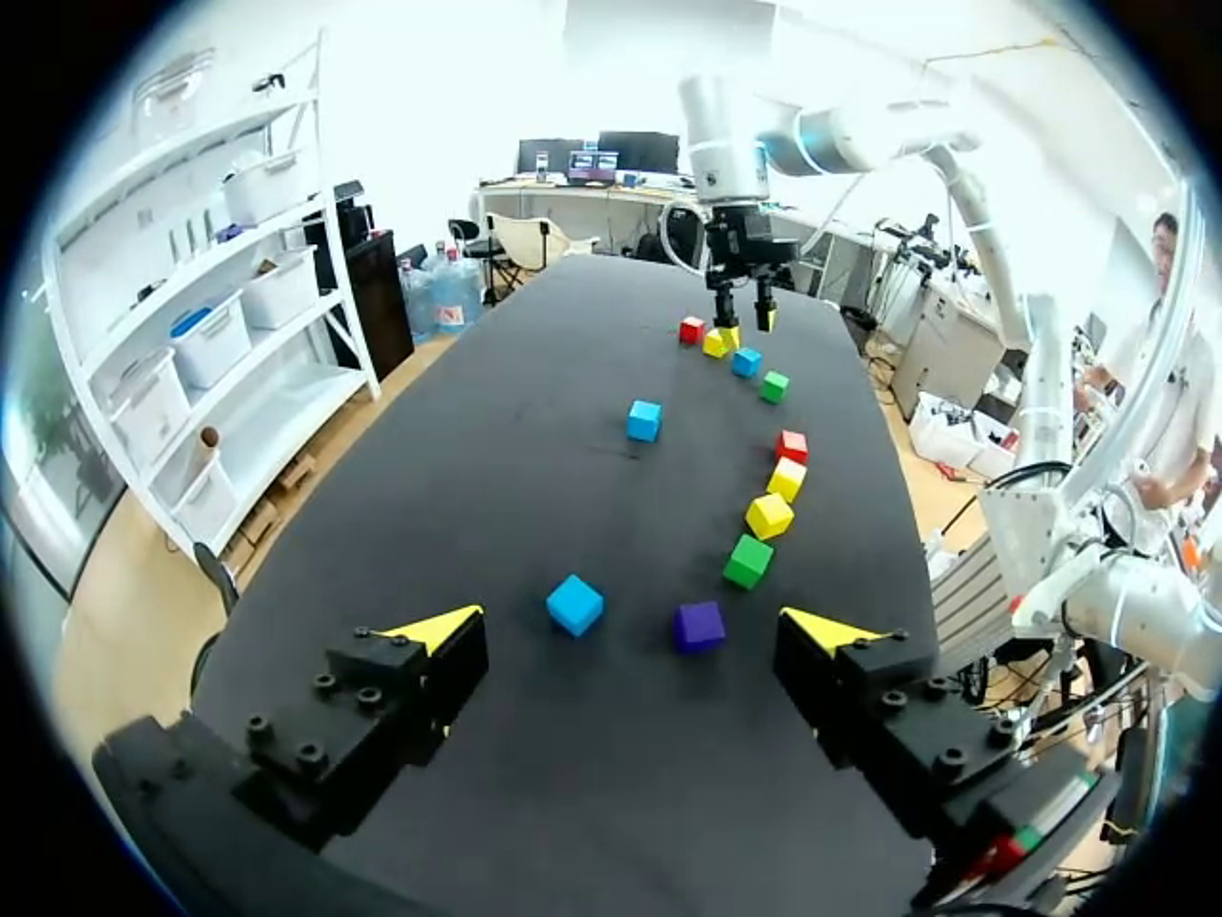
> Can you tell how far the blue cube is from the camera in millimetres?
around 279 mm
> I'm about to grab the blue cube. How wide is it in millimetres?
around 38 mm
